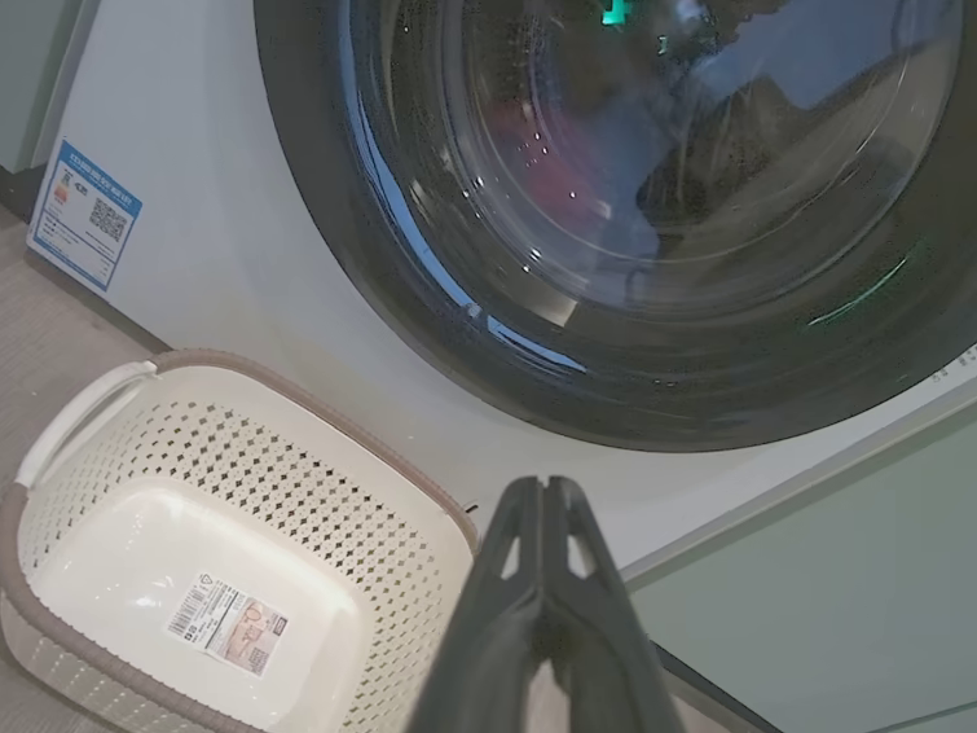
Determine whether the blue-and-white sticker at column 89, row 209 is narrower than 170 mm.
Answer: yes
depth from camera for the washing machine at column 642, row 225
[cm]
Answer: 45.2 cm
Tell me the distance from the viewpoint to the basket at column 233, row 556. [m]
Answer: 0.542 m
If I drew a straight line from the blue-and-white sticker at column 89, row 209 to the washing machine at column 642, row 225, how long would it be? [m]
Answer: 0.441 m
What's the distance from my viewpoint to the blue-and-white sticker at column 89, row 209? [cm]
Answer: 50.2 cm
